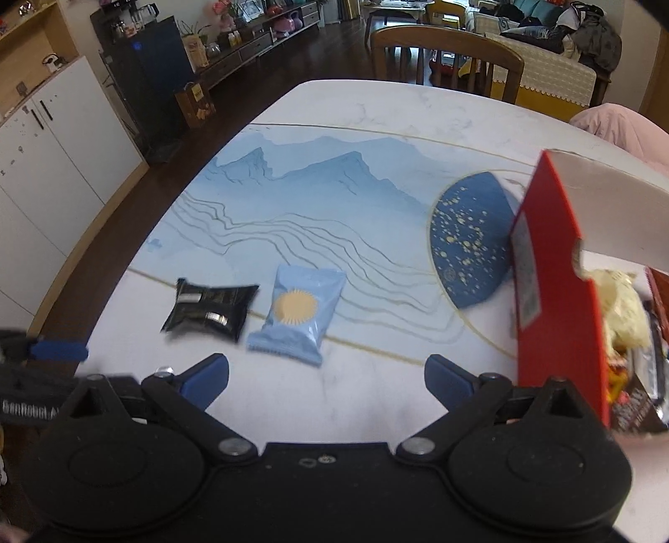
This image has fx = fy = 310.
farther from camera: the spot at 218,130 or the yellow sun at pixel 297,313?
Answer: The spot at 218,130
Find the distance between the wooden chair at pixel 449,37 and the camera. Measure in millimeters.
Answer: About 626 millimeters
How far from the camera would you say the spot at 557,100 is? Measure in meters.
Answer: About 1.208 meters
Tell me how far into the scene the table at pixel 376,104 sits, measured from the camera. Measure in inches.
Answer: About 16.9 inches
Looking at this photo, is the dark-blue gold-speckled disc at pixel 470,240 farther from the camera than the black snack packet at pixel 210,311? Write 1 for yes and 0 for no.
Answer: 1
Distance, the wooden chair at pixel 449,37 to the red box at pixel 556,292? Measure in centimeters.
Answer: About 86.2 centimeters
